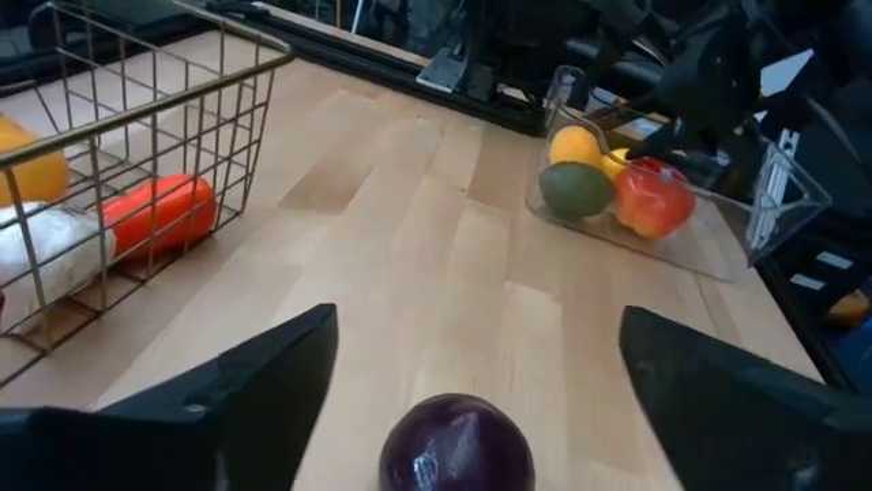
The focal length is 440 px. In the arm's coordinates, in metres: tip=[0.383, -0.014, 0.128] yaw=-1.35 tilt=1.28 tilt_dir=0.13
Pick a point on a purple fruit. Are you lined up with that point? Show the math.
Purple fruit: at (457, 443)
Spot straight below the gripper: below the picture
Error right in the picture: about 0.023 m
Error up in the picture: about 0.023 m
Picture right, in the arm's axes = (cos(yaw), sin(yaw)) = (cos(-1.35), sin(-1.35)) = (0.219, -0.976)
Picture up, in the arm's axes = (-sin(yaw), cos(yaw)) = (0.976, 0.219)
Move = error right * picture right + error up * picture up = 0.023 * (0.219, -0.976) + 0.023 * (0.976, 0.219) = (0.027, -0.017) m
New position = tip + move = (0.383, -0.014) + (0.027, -0.017) = (0.410, -0.031) m
Distance to move = sqrt(0.027^2 + (-0.017)^2) = 0.032 m
Lined up (within 0.02 m)? 0.032 >= 0.02, so no
